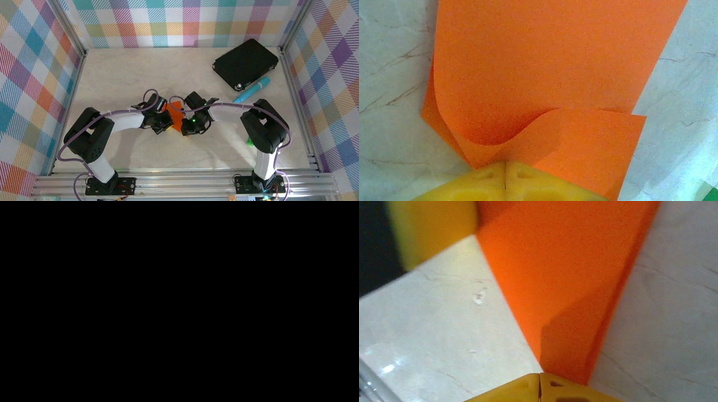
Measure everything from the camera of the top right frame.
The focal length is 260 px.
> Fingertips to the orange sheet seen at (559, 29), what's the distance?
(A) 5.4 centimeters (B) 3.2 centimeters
(A)
